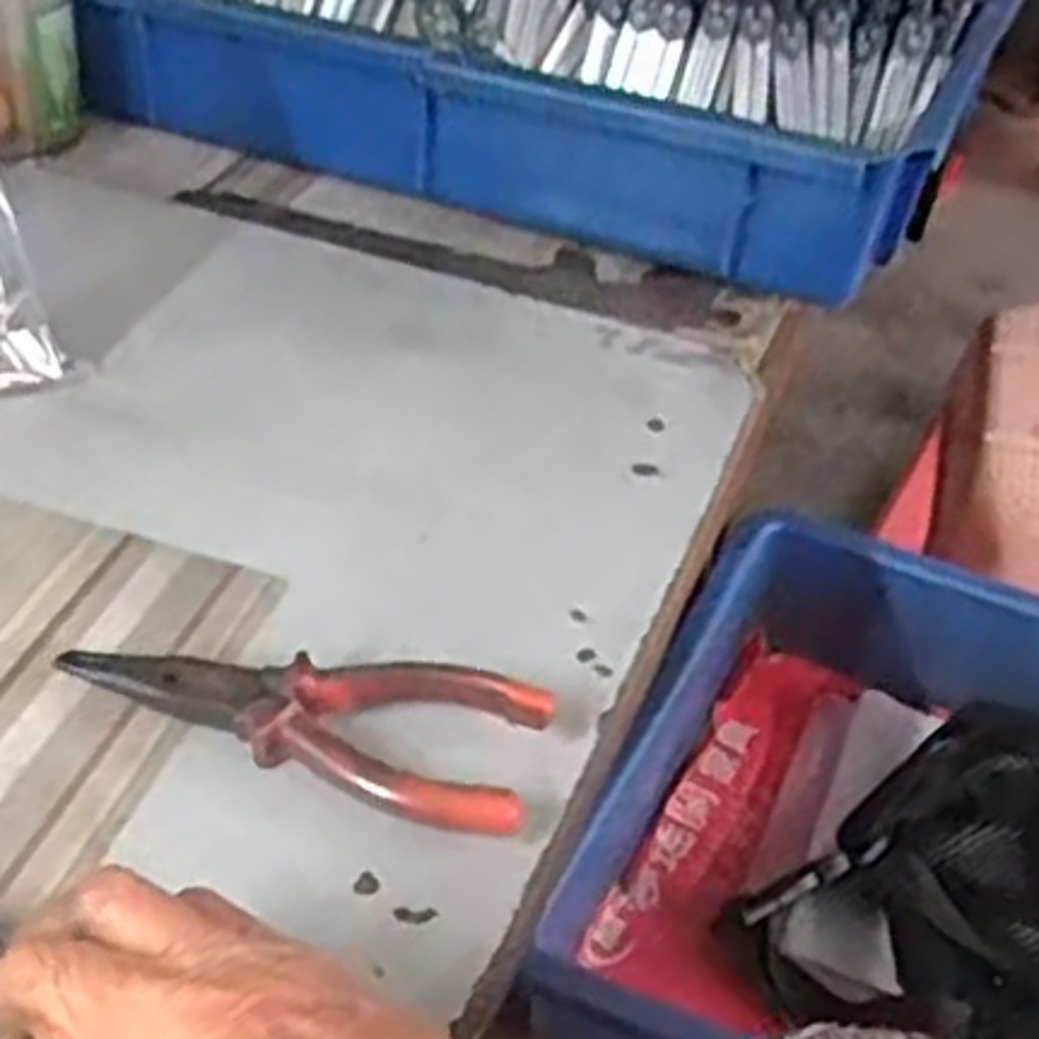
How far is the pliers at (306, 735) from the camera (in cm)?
42.2
